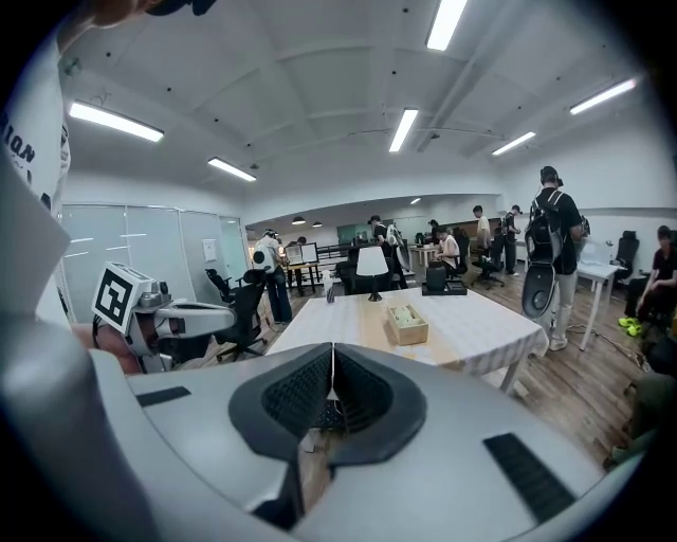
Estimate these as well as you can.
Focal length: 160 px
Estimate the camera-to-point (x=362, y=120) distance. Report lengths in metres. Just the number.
2.60
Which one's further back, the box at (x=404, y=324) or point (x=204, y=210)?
point (x=204, y=210)
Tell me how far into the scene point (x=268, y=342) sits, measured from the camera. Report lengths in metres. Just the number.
1.98
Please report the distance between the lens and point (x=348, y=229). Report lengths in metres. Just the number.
5.54
